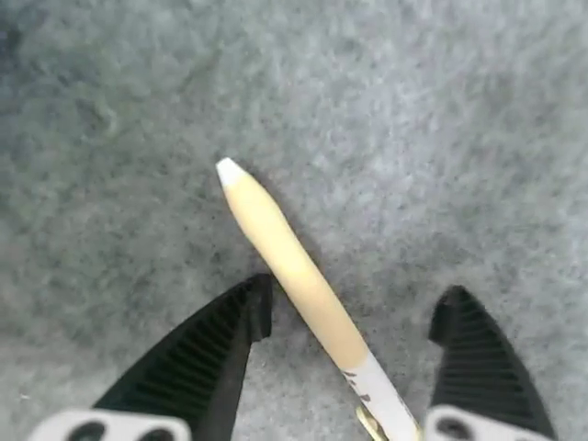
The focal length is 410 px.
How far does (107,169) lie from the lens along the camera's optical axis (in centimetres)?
10.4

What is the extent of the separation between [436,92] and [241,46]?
0.05 metres

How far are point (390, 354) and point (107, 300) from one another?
0.08m

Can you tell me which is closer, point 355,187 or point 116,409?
point 116,409

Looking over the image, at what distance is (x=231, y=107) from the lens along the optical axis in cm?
10.4

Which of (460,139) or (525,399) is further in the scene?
(460,139)

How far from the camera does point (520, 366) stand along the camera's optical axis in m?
0.09

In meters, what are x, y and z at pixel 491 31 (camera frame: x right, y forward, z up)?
(0.048, 0.106, 0.048)

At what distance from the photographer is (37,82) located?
0.10 meters

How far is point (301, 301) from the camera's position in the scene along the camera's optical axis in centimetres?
11.5

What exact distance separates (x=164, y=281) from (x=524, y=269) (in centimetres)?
10.5

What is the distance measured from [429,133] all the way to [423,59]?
1.9 cm

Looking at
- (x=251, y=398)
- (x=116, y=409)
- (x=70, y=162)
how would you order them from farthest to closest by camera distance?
1. (x=251, y=398)
2. (x=70, y=162)
3. (x=116, y=409)

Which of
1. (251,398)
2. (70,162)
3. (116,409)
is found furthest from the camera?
(251,398)

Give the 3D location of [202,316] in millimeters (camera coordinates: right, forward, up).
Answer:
(-24, 101, -23)

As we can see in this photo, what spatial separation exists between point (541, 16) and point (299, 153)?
72mm

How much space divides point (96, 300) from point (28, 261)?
0.02 m

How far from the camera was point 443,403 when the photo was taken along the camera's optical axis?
82 mm

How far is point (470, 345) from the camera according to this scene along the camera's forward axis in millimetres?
96

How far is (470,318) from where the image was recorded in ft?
0.34

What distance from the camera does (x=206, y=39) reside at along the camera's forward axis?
9.9cm

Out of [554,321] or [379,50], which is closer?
[379,50]

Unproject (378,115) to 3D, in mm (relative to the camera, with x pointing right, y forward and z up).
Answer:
(20, 108, 28)
